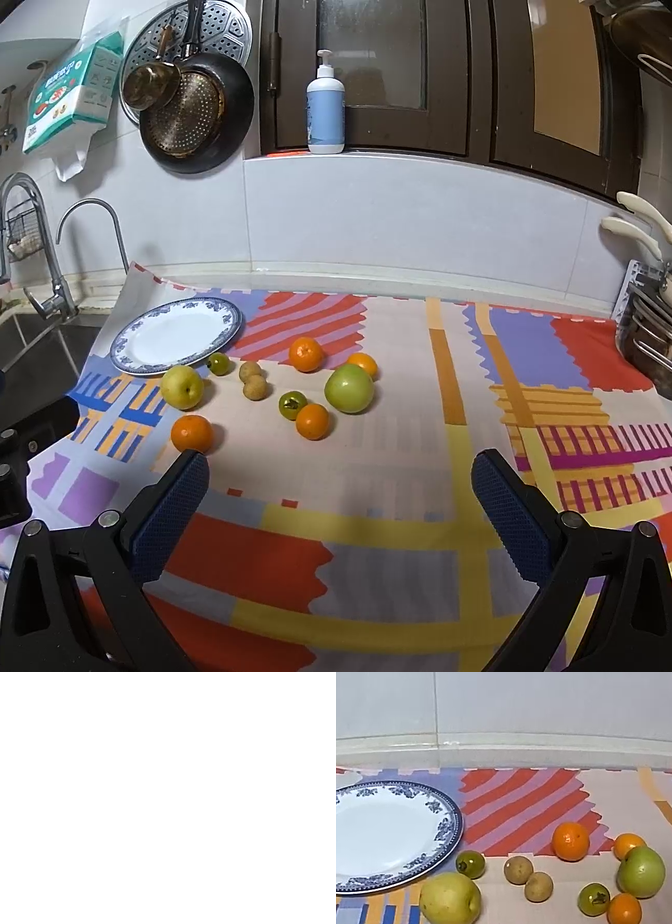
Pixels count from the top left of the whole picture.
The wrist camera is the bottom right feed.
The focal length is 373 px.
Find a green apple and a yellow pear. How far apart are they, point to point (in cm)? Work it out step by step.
Green apple: at (641, 871), depth ≈ 31.6 cm
Yellow pear: at (450, 902), depth ≈ 29.1 cm
Offset across the image ≈ 17.7 cm
Depth offset = 31.6 - 29.1 = 2.5 cm
Straight-line distance = √(offset across the image² + depth offset²) = √(17.7² + 2.5²) = 17.9 cm
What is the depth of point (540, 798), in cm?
49.6
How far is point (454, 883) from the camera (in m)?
0.298
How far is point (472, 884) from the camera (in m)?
0.307
